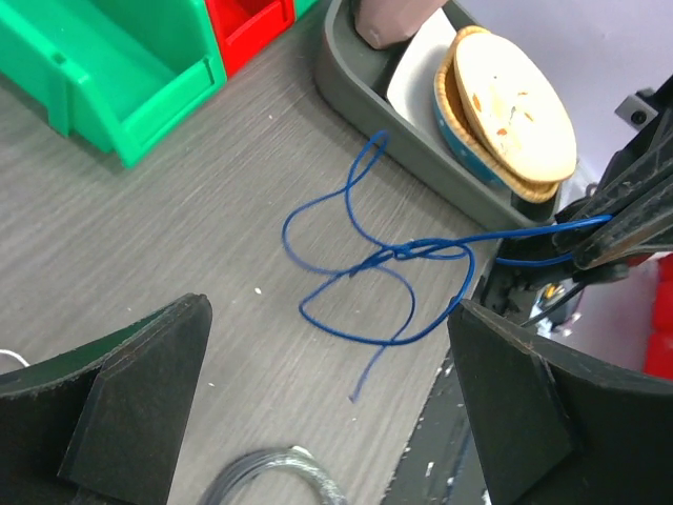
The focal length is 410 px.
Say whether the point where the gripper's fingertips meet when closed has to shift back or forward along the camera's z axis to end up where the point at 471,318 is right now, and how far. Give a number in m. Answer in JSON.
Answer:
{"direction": "back", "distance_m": 0.025}

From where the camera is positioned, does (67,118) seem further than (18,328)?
Yes

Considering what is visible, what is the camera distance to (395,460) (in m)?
0.355

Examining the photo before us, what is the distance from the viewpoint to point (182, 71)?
34.7 cm

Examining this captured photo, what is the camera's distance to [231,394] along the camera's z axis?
11.89 inches

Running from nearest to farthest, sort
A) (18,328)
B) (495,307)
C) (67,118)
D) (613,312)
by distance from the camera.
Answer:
(18,328) < (67,118) < (495,307) < (613,312)

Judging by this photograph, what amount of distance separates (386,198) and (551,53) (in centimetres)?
40.2

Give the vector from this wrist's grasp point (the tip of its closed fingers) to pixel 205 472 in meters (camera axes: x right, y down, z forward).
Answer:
(-0.086, 0.130, 0.128)

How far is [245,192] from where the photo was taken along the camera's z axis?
35.9 centimetres

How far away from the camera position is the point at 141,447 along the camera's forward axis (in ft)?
0.316

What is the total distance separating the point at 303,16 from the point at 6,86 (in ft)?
0.994

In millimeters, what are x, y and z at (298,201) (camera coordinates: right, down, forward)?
(-37, -49, 384)

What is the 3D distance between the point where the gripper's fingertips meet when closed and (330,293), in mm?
223

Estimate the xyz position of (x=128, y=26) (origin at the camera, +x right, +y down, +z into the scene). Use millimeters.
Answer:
(-172, -188, 336)

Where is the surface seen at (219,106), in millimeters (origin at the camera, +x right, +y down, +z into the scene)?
(-107, -134, 371)

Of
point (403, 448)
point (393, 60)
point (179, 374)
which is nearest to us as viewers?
point (179, 374)

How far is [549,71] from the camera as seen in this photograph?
63.3 centimetres

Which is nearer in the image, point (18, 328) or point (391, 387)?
point (18, 328)

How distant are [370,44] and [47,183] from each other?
38.2cm

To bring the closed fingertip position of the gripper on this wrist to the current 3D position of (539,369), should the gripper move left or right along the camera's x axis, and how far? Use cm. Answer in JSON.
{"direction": "right", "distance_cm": 4.5}

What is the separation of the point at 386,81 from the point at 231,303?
0.336 m

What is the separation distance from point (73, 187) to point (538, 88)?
526 millimetres

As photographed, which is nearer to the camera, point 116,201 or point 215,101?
point 116,201

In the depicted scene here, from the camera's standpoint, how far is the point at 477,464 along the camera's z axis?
0.395 metres

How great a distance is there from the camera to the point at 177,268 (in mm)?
309

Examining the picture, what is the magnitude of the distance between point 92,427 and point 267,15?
0.390 meters

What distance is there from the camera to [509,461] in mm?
98
